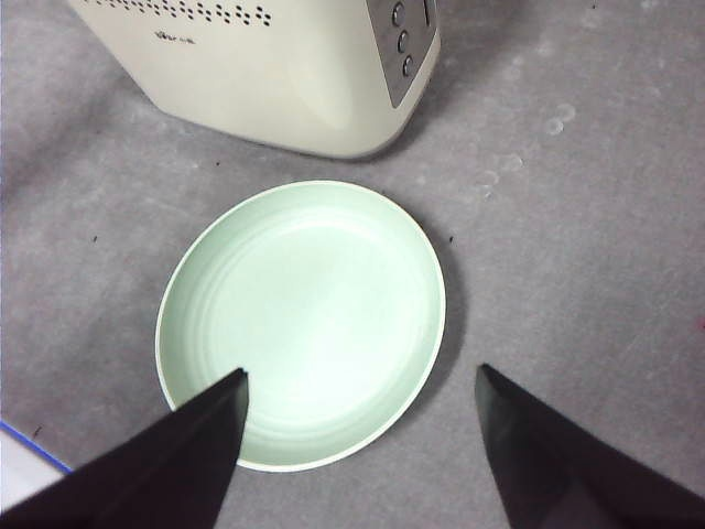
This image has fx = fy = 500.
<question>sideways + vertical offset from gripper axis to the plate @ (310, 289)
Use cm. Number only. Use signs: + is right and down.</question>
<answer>(-3.7, 7.4)</answer>
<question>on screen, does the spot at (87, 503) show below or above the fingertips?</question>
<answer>below</answer>
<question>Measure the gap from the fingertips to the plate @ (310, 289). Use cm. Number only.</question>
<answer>23.4</answer>
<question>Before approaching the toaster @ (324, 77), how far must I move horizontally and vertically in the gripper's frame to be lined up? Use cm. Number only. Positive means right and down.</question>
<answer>(-2.3, -6.8)</answer>
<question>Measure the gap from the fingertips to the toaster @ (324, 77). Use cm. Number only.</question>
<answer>23.4</answer>
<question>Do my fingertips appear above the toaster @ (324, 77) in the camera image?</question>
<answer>no</answer>
